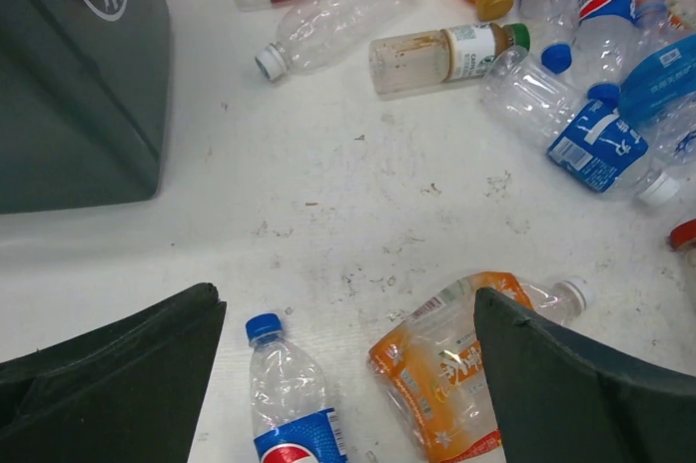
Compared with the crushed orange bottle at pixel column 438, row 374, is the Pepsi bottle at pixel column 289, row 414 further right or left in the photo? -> left
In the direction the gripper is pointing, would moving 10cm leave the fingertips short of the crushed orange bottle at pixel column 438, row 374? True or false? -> False
